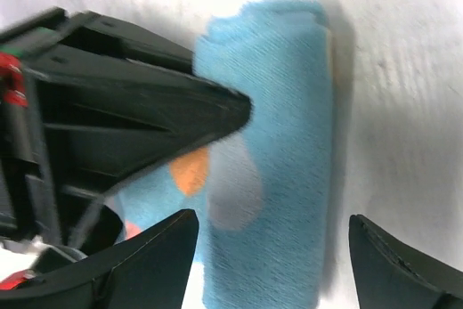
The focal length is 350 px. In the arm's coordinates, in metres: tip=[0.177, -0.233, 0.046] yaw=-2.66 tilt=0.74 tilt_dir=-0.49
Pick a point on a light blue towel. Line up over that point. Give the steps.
Light blue towel: pixel (272, 168)
Where the gripper would land: (274, 218)
Offset right in the picture ≈ -0.002 m
Offset up in the picture ≈ 0.022 m
Picture right, in the arm's axes = (cos(yaw), sin(yaw)) = (cos(-2.66), sin(-2.66)) = (-0.886, -0.463)
Picture up, in the arm's axes = (-sin(yaw), cos(yaw)) = (0.463, -0.886)
Move = offset right · picture right + offset up · picture up = -0.002 · (-0.886, -0.463) + 0.022 · (0.463, -0.886) = (0.012, -0.019) m
Target = tip + move = (0.177, -0.233) + (0.012, -0.019) = (0.189, -0.252) m
Distance to move = √(0.012² + (-0.019)²) = 0.022 m
Lined up to begin with (within 0.02 m)? 0.022 ≥ 0.02, so no
